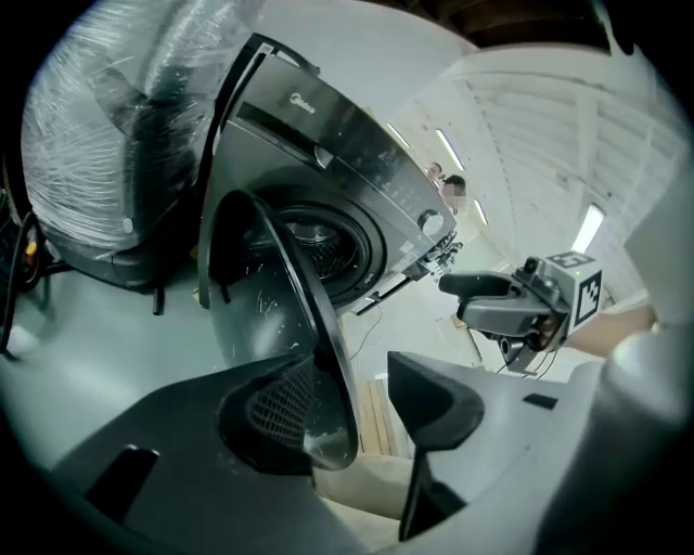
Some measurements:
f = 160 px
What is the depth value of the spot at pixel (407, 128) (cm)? 336.3 cm or so.
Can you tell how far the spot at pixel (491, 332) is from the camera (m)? It's roughly 0.118 m from the lens.
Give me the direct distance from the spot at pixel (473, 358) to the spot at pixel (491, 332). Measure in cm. Straight line: 538.6 cm.
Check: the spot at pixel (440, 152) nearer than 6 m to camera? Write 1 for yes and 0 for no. 1
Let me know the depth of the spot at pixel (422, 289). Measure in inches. It's about 131.8 in away.
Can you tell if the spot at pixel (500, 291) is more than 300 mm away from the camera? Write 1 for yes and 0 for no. 0
